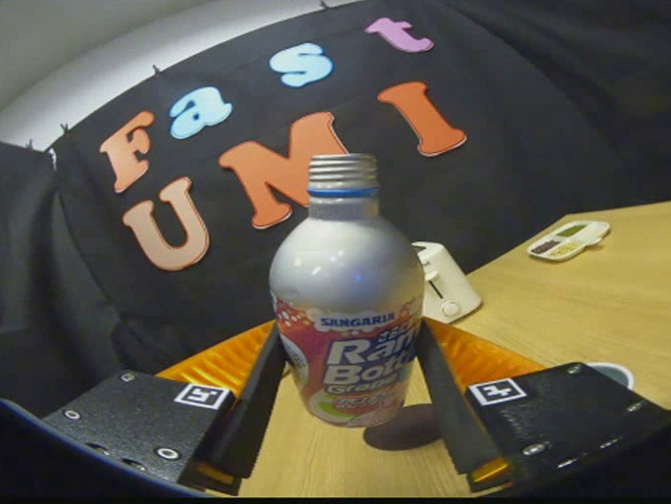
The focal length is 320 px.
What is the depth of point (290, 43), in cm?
91.8
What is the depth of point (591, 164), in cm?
74.1
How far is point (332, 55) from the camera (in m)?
0.895
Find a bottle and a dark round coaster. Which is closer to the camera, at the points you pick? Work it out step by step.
Bottle: at (346, 268), depth ≈ 10.3 cm
Dark round coaster: at (411, 429), depth ≈ 23.2 cm
Compare the depths: 10.3 < 23.2
Answer: bottle
